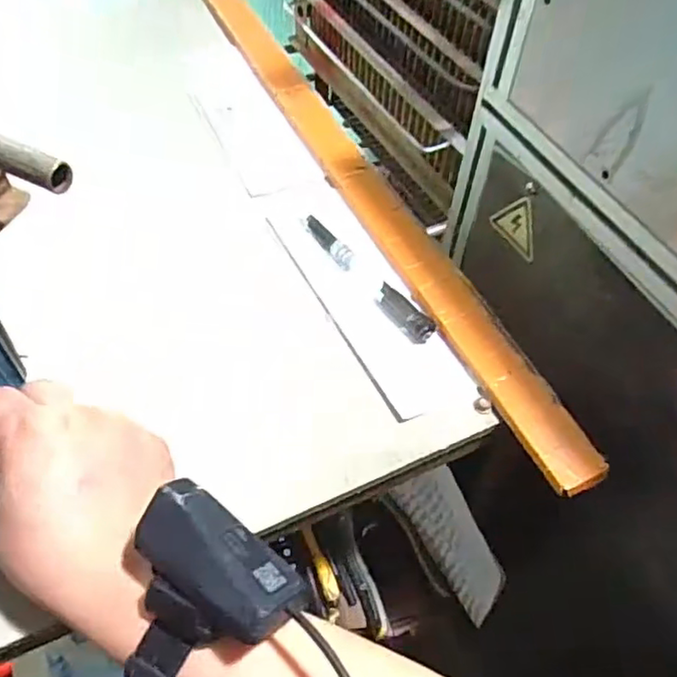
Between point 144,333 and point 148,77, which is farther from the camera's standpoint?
point 148,77

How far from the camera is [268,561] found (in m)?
0.246

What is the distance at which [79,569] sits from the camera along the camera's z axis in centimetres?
27.2

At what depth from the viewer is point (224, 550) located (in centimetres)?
24.0

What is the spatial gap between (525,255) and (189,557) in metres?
0.338

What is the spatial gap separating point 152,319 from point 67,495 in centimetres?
17.3

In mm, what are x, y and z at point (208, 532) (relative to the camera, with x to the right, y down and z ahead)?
(-51, 76, 246)

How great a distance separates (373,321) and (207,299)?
118 millimetres

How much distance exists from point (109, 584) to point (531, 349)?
37.2 centimetres

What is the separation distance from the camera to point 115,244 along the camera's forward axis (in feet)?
1.506

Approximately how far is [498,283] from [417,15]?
0.345 metres

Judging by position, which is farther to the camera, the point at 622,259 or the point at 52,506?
the point at 622,259

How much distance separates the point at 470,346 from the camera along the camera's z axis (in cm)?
40.3

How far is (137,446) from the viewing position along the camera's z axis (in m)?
0.312

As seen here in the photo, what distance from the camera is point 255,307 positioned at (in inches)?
17.56

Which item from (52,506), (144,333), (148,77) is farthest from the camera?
(148,77)

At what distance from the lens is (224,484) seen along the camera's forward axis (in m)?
0.368

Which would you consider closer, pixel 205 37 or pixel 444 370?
pixel 444 370

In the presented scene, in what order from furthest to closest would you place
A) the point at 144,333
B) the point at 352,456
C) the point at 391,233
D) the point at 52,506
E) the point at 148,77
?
the point at 148,77 > the point at 391,233 > the point at 144,333 > the point at 352,456 > the point at 52,506

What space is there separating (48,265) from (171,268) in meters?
0.080

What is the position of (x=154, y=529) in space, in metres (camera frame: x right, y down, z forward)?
(-0.075, 0.077, 0.254)

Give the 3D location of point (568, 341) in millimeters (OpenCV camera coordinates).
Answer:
(173, 2, 477)

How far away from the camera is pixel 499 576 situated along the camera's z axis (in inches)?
19.06
